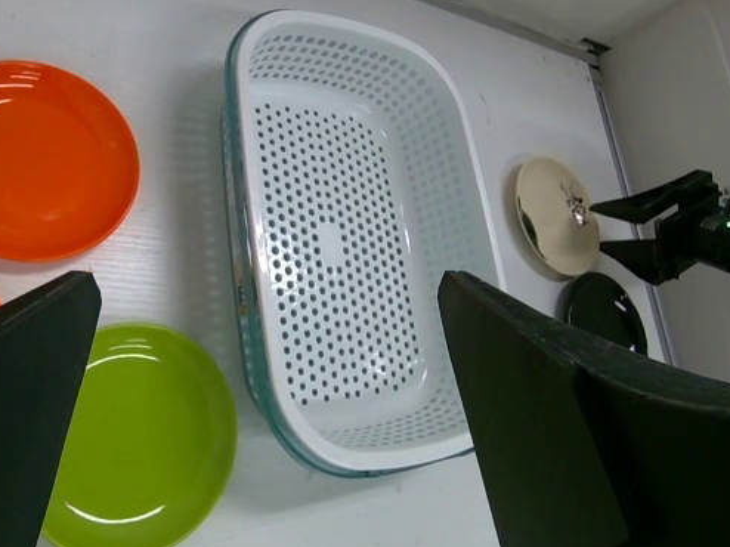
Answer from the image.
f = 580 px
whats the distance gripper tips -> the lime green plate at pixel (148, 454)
29.6 cm
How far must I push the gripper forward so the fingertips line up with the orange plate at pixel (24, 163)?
20.7 cm
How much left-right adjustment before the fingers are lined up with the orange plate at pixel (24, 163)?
Left 18.2 cm
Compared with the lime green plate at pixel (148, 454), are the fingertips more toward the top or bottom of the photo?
Top
